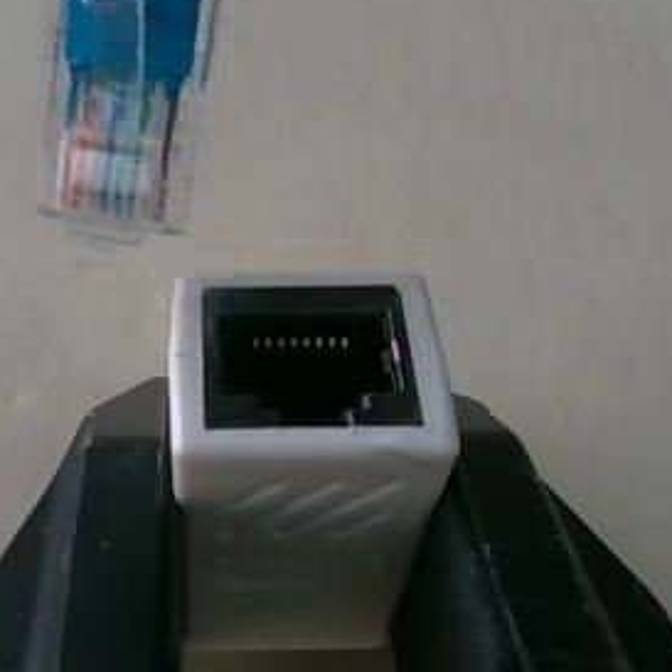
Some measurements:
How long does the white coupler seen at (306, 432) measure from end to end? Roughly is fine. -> 32 millimeters
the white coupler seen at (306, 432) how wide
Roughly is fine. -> 20 millimeters
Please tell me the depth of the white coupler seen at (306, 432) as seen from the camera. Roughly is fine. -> 70 millimeters
